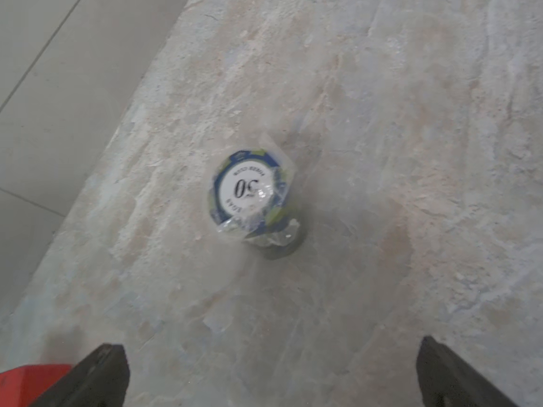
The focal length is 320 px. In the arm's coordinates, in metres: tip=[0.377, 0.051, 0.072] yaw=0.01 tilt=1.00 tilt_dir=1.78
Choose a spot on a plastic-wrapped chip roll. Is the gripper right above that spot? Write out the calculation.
Plastic-wrapped chip roll: at (253, 193)
Going straight down, the gripper lands at: (314, 354)
Gap right in the image ≈ -0.014 m
Gap up in the image ≈ 0.057 m
Image right, in the arm's axes = (cos(yaw), sin(yaw)) = (cos(0.01), sin(0.01)) = (1.000, 0.010)
Image up, in the arm's axes = (-sin(yaw), cos(yaw)) = (-0.010, 1.000)
Move = gap right × image right + gap up × image up = -0.014 × (1.000, 0.010) + 0.057 × (-0.010, 1.000) = (-0.015, 0.057) m
Target = tip + move = (0.377, 0.051) + (-0.015, 0.057) = (0.362, 0.108) m
Distance to move = √((-0.015)² + 0.057²) = 0.059 m
Lined up (within 0.02 m)? 0.059 ≥ 0.02, so no
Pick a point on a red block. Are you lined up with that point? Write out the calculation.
Red block: at (23, 393)
Going straight down, the gripper lands at: (314, 354)
Gap right in the image ≈ -0.139 m
Gap up in the image ≈ -0.015 m
Image right, in the arm's axes = (cos(yaw), sin(yaw)) = (cos(0.01), sin(0.01)) = (1.000, 0.010)
Image up, in the arm's axes = (-sin(yaw), cos(yaw)) = (-0.010, 1.000)
Move = gap right × image right + gap up × image up = -0.139 × (1.000, 0.010) + (-0.015) × (-0.010, 1.000) = (-0.139, -0.016) m
Target = tip + move = (0.377, 0.051) + (-0.139, -0.016) = (0.238, 0.035) m
Distance to move = √((-0.139)² + (-0.016)²) = 0.140 m
Lined up (within 0.02 m)? 0.140 ≥ 0.02, so no
